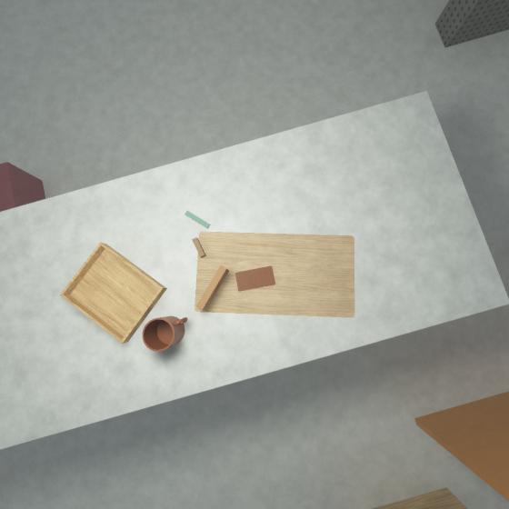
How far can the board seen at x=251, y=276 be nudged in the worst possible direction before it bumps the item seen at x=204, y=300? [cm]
2 centimetres

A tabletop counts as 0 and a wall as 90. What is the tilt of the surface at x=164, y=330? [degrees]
0 deg

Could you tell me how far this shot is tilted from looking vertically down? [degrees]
8 deg

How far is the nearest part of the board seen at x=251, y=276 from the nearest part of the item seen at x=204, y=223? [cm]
17 centimetres

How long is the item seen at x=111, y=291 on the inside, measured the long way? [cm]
24 centimetres

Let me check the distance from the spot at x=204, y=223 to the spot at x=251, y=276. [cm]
24 centimetres

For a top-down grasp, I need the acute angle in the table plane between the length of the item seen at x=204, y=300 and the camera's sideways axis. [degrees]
60 deg

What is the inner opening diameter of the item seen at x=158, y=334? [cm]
8 centimetres

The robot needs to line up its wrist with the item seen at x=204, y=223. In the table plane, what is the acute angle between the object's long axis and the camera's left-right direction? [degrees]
32 deg

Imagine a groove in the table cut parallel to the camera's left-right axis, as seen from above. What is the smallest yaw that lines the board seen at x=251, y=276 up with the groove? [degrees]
11 deg

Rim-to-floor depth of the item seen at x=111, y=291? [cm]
4 centimetres

